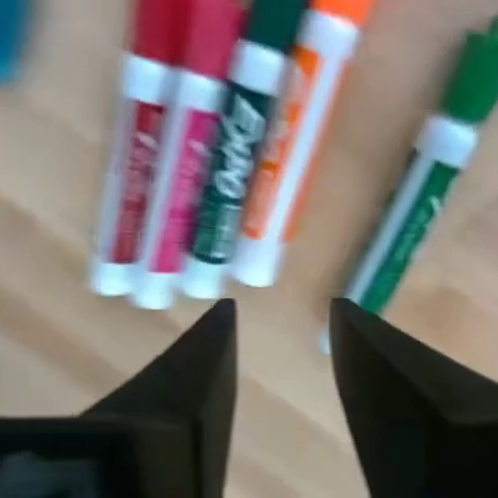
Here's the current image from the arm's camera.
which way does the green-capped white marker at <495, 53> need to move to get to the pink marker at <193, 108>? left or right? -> left
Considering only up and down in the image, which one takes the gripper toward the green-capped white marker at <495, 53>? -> up
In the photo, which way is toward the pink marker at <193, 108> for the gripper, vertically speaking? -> up
